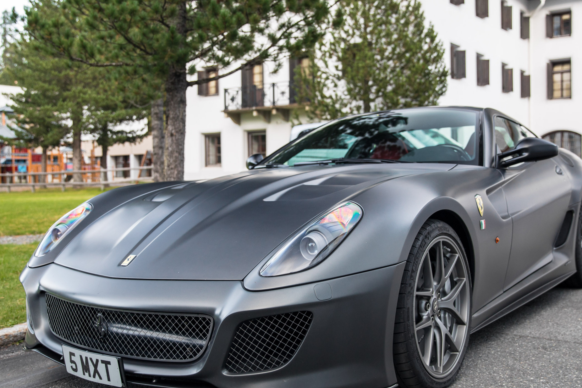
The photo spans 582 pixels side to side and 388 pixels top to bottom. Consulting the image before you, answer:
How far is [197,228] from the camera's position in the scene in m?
2.50

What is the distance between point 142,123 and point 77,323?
33838 mm

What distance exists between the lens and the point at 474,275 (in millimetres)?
2778

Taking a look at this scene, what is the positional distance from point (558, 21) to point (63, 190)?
25.6 meters

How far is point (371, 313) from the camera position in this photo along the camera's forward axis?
2.14 m

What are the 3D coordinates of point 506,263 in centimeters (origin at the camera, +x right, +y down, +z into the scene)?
(113, 37, 311)

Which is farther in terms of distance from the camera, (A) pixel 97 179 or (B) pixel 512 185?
(A) pixel 97 179

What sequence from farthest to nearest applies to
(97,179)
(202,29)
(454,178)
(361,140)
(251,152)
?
(97,179), (251,152), (202,29), (361,140), (454,178)

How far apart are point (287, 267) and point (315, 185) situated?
0.70 metres

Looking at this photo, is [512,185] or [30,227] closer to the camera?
[512,185]

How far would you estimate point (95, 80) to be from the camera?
102ft

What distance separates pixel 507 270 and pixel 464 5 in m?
21.9

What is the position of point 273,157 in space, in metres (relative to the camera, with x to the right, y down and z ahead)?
(-0.12, -0.24, 3.91)

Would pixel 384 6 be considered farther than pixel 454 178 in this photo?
Yes

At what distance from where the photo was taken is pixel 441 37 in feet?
69.7

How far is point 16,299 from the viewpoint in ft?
14.2

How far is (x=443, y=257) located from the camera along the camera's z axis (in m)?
2.58

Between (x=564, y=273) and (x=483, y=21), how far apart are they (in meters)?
23.3

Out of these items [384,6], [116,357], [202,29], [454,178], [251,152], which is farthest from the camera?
[251,152]

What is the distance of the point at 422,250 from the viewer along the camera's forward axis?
2.39 metres

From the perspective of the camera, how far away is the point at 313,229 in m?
2.25

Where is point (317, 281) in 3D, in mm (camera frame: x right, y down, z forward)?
(93, 306, 2062)

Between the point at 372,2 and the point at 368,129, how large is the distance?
1273 centimetres
